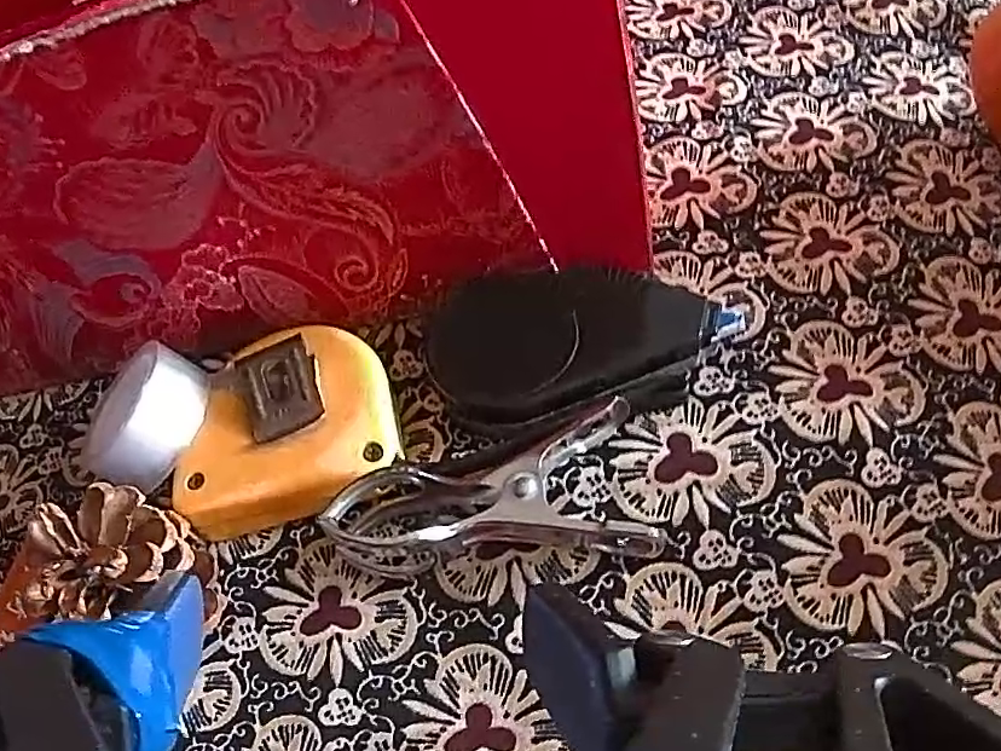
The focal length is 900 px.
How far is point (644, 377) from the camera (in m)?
0.225
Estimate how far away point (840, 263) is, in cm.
23.2
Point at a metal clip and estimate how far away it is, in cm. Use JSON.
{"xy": [485, 512], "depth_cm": 21.1}
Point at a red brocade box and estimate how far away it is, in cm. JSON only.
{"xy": [158, 189], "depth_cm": 22.5}
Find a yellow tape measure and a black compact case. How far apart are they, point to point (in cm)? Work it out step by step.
Yellow tape measure: at (291, 425), depth ≈ 23.6 cm
Black compact case: at (557, 340), depth ≈ 23.0 cm
Difference in the image plane ≈ 7.3 cm
Depth difference = 23.6 − 23.0 = 0.6 cm
Straight-line distance = √(difference in the image plane² + depth difference²) = √(7.3² + 0.6²) = 7.3 cm
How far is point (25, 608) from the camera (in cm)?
21.5
